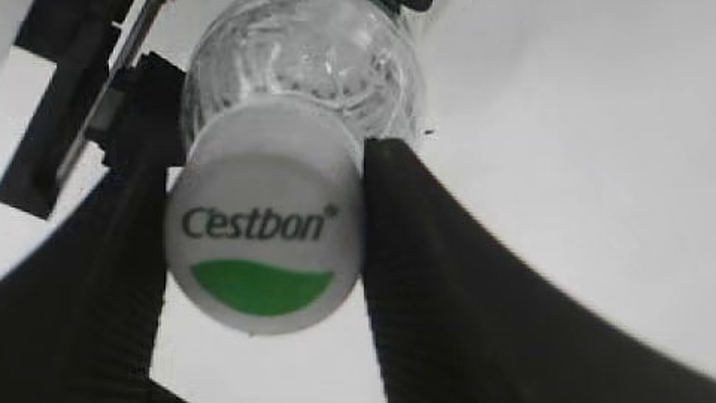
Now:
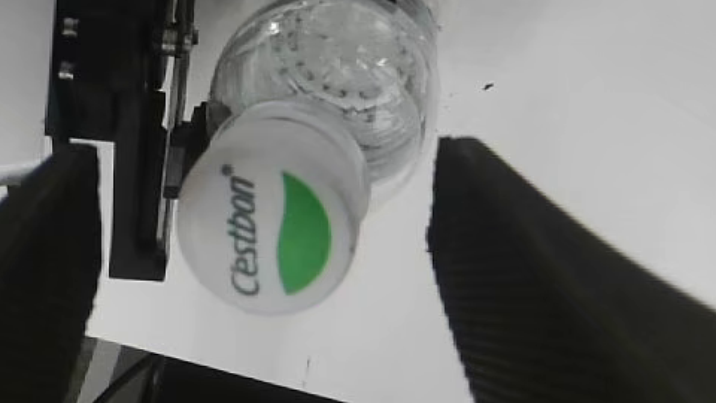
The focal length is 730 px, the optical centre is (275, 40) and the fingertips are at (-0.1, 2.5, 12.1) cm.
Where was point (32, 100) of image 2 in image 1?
[16, 2]
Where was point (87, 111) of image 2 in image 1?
[45, 22]
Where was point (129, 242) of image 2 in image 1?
[28, 169]
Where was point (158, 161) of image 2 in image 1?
[90, 97]
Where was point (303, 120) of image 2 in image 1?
[329, 134]
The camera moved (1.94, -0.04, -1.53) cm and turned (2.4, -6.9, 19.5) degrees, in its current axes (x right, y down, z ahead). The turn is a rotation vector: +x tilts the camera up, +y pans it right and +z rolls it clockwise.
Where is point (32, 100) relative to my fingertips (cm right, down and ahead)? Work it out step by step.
Match in image 1: (16, 2)
Lens distortion: small
With the camera's turn undone = (16, 2) rotated by (-2.4, 6.9, -19.5) degrees = (117, 104)
Parallax in x = 117 - 32 = 85 px
Pixels from centre = 117 - 275 = -158 px
Depth = (focal length · move right - pixels from centre · move ahead) / parallax = (730 · 1.94 - (-158) · (-1.53)) / 85 = (1416.2 - 241.74) / 85 = 1174.46 / 85 = 13.8 cm
Right of the camera = (x - centre x) · depth / focal length = (32 - 275) · 13.8 / 730 = -4.6 cm
Down from the camera = (y - centre y) · depth / focal length = (100 - 40) · 13.8 / 730 = 1.1 cm
From the fingertips = (right, down, depth) - fingertips = (-4.6, 1.1, 13.8) - (-0.1, 2.5, 12.1) = (-4.5, -1.4, 1.7) cm
Between the fingers? no
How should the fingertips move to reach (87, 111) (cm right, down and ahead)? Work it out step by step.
Match in image 1: (45, 22)
Lens distortion: small
With the camera's turn undone = (45, 22) rotated by (-2.4, 6.9, -19.5) degrees = (149, 113)
Parallax in x = 149 - 87 = 62 px
Pixels from centre = 149 - 275 = -126 px
Depth = (focal length · move right - pixels from centre · move ahead) / parallax = (730 · 1.94 - (-126) · (-1.53)) / 62 = (1416.2 - 192.78) / 62 = 1223.42 / 62 = 19.7 cm
Right of the camera = (x - centre x) · depth / focal length = (87 - 275) · 19.7 / 730 = -5.1 cm
Down from the camera = (y - centre y) · depth / focal length = (111 - 40) · 19.7 / 730 = 1.9 cm
From the fingertips = (right, down, depth) - fingertips = (-5.1, 1.9, 19.7) - (-0.1, 2.5, 12.1) = (-5.0, -0.6, 7.6) cm
Between the fingers? no
